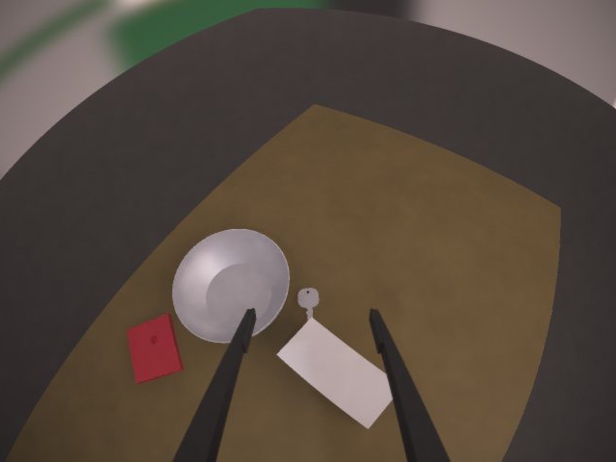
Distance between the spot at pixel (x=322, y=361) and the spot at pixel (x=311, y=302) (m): 0.096 metres
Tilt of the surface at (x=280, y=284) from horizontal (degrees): 51 degrees
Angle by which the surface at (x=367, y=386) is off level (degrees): 0 degrees
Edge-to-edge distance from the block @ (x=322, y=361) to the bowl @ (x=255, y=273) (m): 0.030 metres
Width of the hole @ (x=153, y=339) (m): 0.012 metres
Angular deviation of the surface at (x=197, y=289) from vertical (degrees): 44 degrees
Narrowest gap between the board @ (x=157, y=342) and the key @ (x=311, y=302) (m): 0.171 metres
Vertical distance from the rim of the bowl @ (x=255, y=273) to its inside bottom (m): 0.041 metres
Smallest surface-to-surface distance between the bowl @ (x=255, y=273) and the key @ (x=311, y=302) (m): 0.025 metres
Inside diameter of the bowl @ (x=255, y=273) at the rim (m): 0.148 metres
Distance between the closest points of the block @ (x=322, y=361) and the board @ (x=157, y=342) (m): 0.133 metres
